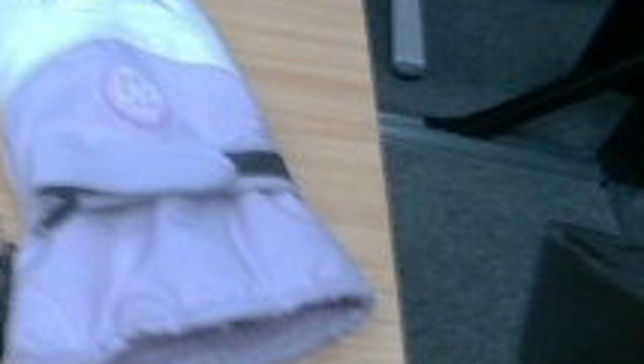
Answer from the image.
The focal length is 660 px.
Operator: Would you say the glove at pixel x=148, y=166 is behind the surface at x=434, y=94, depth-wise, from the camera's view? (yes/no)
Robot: No.
